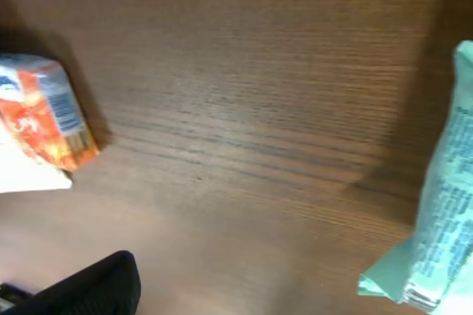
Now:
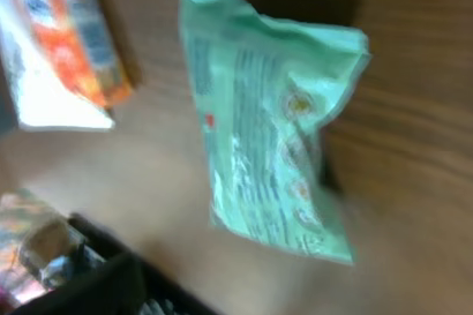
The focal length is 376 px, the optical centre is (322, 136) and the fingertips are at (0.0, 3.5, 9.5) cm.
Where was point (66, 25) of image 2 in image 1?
[33, 99]
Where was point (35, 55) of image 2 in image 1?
out of view
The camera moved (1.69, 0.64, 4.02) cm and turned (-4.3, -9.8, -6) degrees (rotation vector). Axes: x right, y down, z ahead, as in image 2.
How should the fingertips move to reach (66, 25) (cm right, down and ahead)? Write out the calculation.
In image 1: (33, 99)
Lens distortion: small
With the camera's turn undone = (33, 99) rotated by (4.3, 9.8, 6) degrees = (128, 51)
Parallax in x = 128 - 66 = 62 px
Pixels from centre = 128 - 322 = -194 px
Depth = (focal length * move right - pixels from centre * move ahead) / parallax = (376 * 1.69 - (-194) * 4.02) / 62 = (635.44 - (-779.88)) / 62 = 1415.32 / 62 = 22.8 cm
Right of the camera ~ -15.7 cm
Down from the camera ~ -6.8 cm
From the fingertips = (right, down, depth) - fingertips = (-15.7, -6.8, 22.8) - (0.0, 3.5, 9.5) = (-15.7, -10.3, 13.3) cm
Would closing now pinch that exact spot? no
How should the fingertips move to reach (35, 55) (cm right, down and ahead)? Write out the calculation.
In image 1: out of view, so can't triangulate
Depth by eye ~ 25.4 cm
Right of the camera ~ -19.7 cm
Down from the camera ~ -5.5 cm
From the fingertips = (right, down, depth) - fingertips = (-19.7, -5.5, 25.4) - (0.0, 3.5, 9.5) = (-19.7, -9.0, 15.9) cm
Would closing now pinch that exact spot? no
